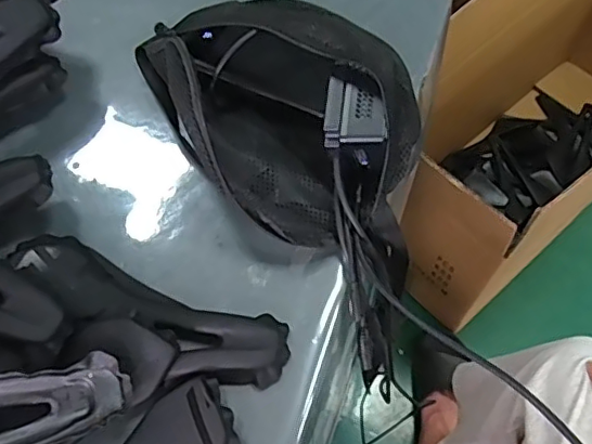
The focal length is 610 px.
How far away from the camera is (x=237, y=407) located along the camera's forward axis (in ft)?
1.507

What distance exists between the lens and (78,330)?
1.506ft

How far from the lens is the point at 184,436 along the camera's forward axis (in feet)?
1.389

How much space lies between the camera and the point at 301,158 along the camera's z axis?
0.522m

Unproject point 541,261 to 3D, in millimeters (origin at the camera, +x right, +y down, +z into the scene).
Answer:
(595, 96, 1477)

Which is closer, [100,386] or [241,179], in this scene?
[100,386]

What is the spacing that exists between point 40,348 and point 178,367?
0.099 metres

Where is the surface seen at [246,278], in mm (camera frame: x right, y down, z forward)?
(-41, 47, 506)

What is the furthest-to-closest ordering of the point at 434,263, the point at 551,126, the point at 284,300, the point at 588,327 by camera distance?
the point at 551,126 > the point at 588,327 > the point at 434,263 > the point at 284,300

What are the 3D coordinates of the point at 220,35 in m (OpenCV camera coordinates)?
(-0.071, -0.177, 0.577)

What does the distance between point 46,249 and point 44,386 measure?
0.406 ft

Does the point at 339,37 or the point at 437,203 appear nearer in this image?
the point at 339,37

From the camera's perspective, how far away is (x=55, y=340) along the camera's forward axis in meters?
0.442

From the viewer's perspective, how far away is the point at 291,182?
1.678 ft

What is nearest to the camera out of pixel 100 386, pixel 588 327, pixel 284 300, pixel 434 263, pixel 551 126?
pixel 100 386

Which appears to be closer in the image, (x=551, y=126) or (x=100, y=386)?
(x=100, y=386)

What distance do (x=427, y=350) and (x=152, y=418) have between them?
973 mm

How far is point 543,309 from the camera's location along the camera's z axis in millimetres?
1480

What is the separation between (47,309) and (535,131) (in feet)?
5.126

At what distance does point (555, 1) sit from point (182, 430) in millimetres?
1734

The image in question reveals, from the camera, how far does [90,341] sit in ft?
1.451

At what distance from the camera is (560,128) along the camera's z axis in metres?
1.713

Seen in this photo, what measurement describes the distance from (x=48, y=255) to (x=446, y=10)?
1.490ft
